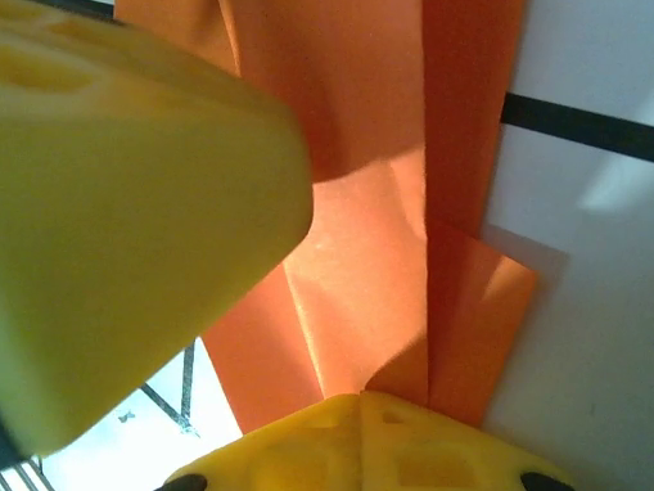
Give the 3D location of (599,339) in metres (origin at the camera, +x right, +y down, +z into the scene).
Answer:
(0.036, 0.012, 0.065)

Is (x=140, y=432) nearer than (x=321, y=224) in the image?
No

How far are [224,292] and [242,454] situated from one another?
0.027 m

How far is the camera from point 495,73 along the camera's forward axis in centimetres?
6.5

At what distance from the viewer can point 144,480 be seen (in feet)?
0.536

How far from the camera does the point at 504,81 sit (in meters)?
0.065

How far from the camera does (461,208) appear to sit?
72 mm

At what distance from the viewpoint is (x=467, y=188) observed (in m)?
0.071

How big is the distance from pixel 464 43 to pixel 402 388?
0.175ft

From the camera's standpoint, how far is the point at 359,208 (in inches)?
3.08

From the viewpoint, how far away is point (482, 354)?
2.94 inches

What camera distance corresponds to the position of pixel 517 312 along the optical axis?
7.0 cm

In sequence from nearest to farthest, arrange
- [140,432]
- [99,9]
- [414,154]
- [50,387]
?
[50,387], [414,154], [99,9], [140,432]

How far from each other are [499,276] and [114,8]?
0.099 m

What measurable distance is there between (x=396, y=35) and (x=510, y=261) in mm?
34

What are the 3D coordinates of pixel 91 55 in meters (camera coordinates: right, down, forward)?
(-0.026, -0.021, 0.056)

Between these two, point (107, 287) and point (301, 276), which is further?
point (301, 276)

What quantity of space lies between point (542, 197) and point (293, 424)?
0.050 m

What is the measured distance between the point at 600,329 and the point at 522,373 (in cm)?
1.3

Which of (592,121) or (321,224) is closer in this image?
(592,121)

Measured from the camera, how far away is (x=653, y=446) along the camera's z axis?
0.207 ft

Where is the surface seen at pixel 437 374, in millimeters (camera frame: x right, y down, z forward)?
(17, 20, 80)

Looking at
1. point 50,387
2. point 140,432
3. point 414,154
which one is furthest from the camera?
point 140,432
